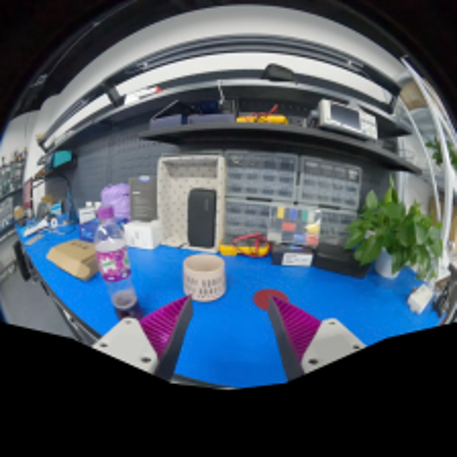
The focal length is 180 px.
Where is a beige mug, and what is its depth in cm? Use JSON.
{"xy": [202, 274], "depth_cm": 35.8}
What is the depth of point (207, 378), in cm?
19.6
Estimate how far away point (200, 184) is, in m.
0.672
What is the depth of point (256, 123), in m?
0.459
